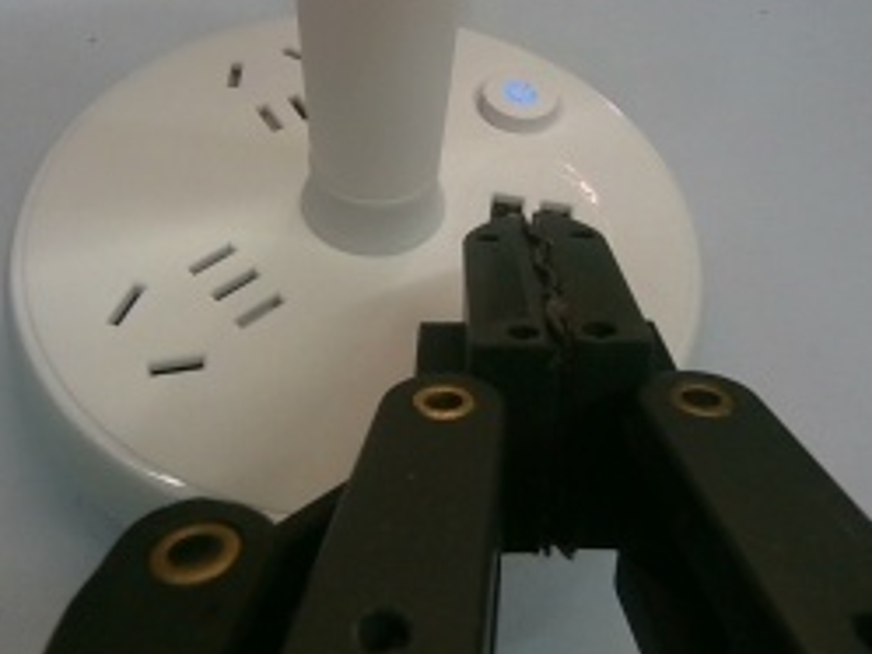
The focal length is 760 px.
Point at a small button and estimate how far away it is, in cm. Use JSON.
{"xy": [520, 99], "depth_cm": 14.9}
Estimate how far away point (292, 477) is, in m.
0.101
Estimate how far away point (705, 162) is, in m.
0.193
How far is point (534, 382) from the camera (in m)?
0.077
